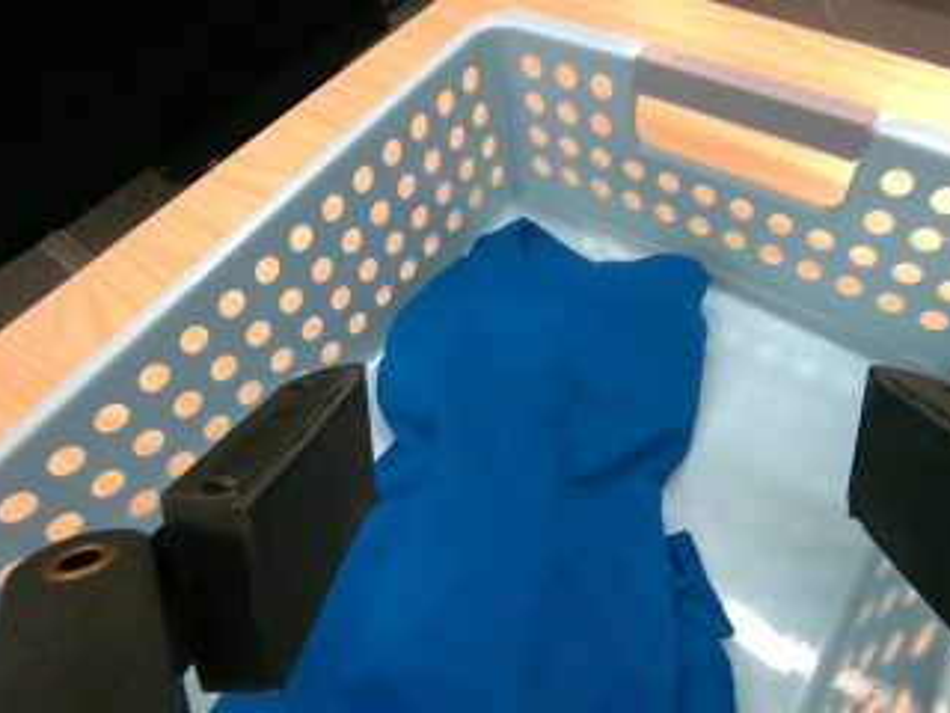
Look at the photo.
At its longest, the cut-out handle measures roughly 0.078 m.
The camera is separated from the basket by 0.233 m.
Between the cut-out handle near column 755, row 102 and the basket near column 372, row 242, the distance is 0.138 m.
The depth of the cloth is 0.194 m.
